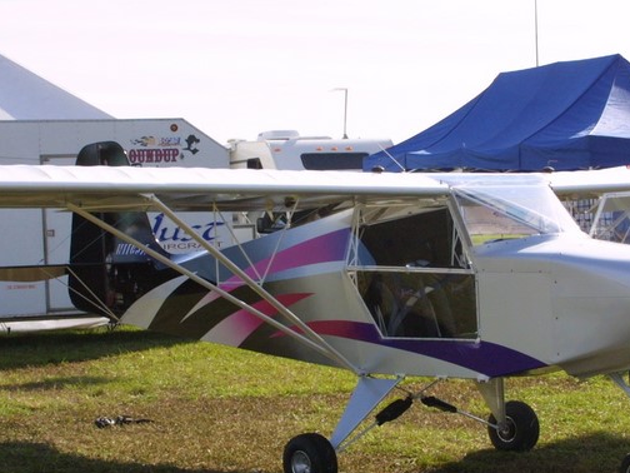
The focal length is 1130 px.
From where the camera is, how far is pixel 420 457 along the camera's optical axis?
310 inches

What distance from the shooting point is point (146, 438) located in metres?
8.84

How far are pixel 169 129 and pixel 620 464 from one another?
9.46m

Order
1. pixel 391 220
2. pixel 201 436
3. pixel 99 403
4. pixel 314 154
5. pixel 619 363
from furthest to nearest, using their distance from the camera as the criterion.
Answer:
pixel 314 154
pixel 99 403
pixel 201 436
pixel 391 220
pixel 619 363

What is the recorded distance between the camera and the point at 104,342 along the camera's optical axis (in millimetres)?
14648

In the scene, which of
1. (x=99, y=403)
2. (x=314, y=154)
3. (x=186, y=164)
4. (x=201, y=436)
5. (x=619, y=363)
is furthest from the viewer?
(x=314, y=154)

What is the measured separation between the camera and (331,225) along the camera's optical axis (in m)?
7.79

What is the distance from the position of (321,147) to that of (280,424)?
15979 mm

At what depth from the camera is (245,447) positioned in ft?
27.4

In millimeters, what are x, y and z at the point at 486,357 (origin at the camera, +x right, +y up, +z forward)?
(1027, -721, 6698)

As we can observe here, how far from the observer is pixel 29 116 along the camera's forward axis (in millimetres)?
16618

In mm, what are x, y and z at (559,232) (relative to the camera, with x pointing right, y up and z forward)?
(1475, 26, 6765)

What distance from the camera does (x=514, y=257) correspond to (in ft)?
21.5

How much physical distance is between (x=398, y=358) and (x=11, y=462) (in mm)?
2951

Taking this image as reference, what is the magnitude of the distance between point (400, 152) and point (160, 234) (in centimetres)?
709

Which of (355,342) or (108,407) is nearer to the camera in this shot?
(355,342)

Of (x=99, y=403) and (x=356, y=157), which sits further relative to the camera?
(x=356, y=157)

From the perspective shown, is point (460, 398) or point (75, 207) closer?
point (75, 207)

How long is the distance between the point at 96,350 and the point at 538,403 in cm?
636

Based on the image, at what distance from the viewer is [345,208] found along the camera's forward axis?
7823 millimetres

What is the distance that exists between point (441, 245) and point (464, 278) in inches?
14.3

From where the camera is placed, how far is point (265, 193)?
6.87 m

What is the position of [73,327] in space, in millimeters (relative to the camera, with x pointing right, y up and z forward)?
(-3376, -1266, 15780)
